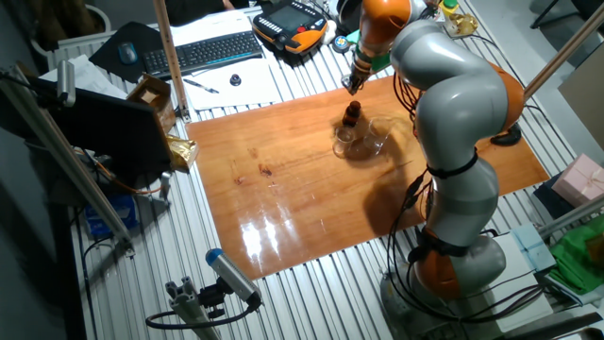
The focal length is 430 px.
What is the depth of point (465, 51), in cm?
90.7
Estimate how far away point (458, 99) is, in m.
0.799
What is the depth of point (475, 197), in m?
0.878
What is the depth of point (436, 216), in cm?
94.5
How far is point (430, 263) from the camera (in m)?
0.951
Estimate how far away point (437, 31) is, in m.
0.950
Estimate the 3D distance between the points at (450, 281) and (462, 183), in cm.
23.2
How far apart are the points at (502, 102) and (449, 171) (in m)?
0.163
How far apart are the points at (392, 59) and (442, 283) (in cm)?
52.2
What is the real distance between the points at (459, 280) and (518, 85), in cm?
43.0
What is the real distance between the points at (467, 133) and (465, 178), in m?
0.098
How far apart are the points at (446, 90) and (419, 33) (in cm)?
19.7
